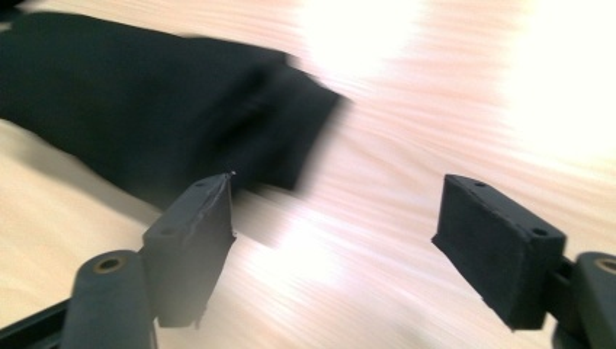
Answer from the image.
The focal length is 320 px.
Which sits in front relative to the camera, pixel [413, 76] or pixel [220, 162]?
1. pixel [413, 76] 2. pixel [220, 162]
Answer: 2.
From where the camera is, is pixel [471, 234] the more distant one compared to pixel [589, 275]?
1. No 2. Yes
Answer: 2.
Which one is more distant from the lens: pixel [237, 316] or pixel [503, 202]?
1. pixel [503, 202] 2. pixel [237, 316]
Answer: 2.
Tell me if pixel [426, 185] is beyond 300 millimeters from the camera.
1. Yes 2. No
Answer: 2.
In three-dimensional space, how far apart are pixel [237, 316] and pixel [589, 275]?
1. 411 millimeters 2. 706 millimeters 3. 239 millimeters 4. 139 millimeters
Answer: 4.
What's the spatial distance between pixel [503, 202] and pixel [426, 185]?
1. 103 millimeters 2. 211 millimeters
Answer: 1.
